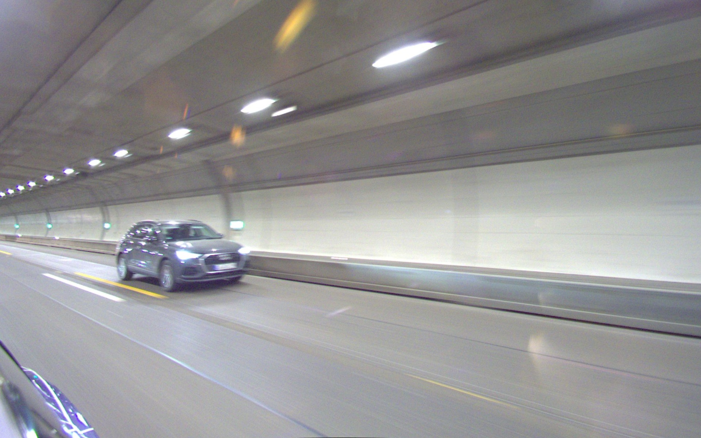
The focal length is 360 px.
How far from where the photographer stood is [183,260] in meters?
9.33

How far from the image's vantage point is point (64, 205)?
3938cm

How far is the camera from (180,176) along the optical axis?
2169 cm

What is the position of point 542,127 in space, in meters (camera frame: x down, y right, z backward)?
(-2.27, 5.12, -9.44)

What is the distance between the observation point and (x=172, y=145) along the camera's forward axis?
54.4 feet

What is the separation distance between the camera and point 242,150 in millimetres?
16710

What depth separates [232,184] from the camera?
62.4ft

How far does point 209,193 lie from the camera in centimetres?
2064

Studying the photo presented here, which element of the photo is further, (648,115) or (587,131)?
(587,131)

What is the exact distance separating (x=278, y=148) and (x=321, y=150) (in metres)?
2.35

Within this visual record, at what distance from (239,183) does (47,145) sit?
921 cm

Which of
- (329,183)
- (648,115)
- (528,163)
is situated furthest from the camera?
(329,183)

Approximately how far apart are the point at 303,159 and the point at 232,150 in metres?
3.99

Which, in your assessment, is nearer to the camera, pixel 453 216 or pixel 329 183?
pixel 453 216

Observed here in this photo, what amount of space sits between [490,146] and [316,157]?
6.72 meters

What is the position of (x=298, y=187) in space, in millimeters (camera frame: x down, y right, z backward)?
(-1315, -2070, -15995)

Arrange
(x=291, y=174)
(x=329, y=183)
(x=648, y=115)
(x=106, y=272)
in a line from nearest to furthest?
(x=648, y=115)
(x=106, y=272)
(x=329, y=183)
(x=291, y=174)

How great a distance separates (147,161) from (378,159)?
43.8 feet

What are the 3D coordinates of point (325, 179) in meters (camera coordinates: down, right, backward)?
(-1.53, -0.78, -14.80)

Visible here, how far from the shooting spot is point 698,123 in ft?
25.1

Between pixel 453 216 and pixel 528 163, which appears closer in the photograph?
pixel 528 163

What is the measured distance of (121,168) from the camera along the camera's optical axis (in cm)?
2231

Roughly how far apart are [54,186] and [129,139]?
23.6m
